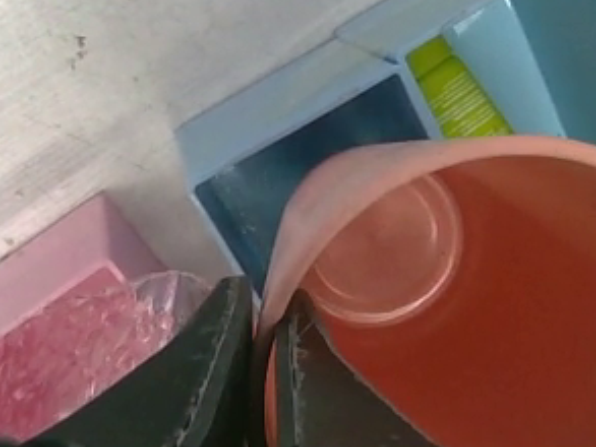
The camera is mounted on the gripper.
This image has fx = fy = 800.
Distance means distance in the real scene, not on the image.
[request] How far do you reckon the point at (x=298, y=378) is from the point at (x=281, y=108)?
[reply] 0.171 metres
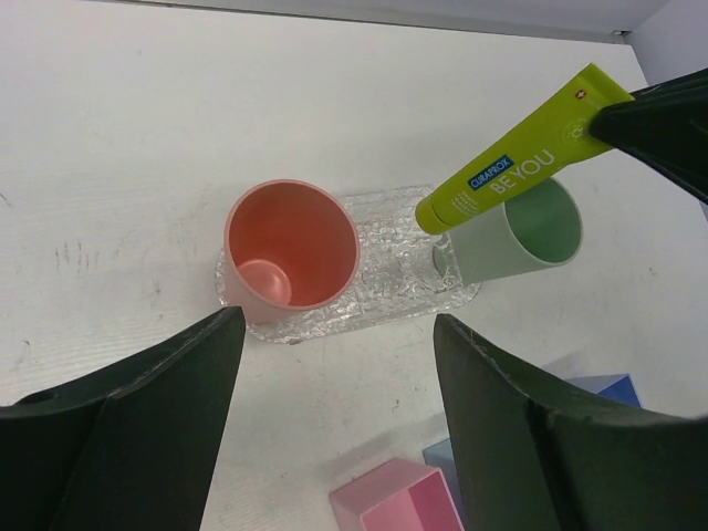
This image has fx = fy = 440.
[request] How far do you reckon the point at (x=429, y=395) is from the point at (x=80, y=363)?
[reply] 0.304 metres
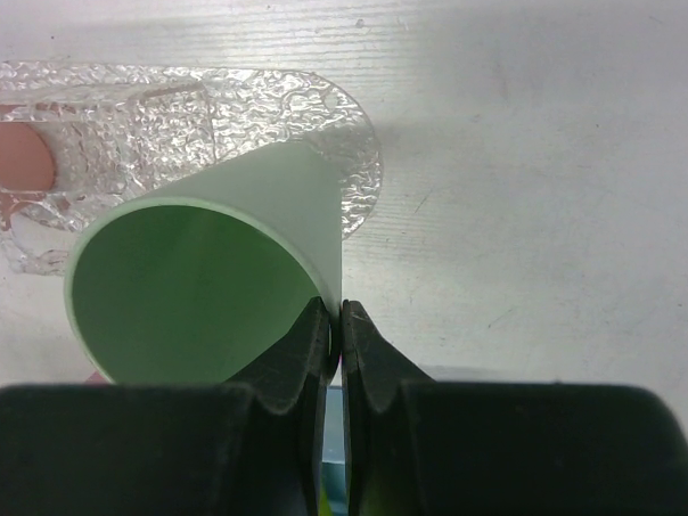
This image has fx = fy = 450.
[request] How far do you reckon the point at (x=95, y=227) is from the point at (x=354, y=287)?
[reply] 0.211 metres
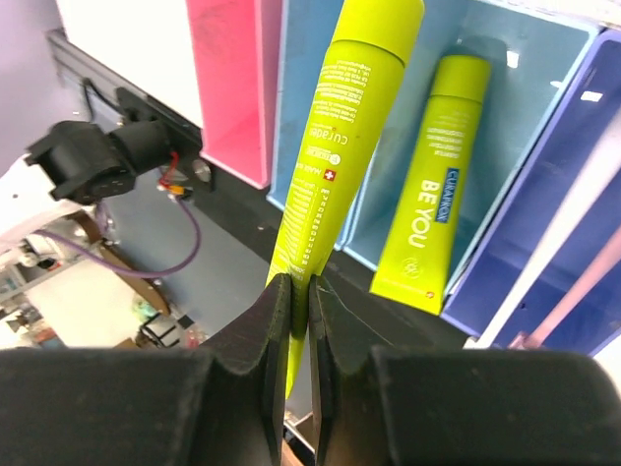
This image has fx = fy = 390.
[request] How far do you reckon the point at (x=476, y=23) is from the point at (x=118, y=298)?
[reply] 2.804 metres
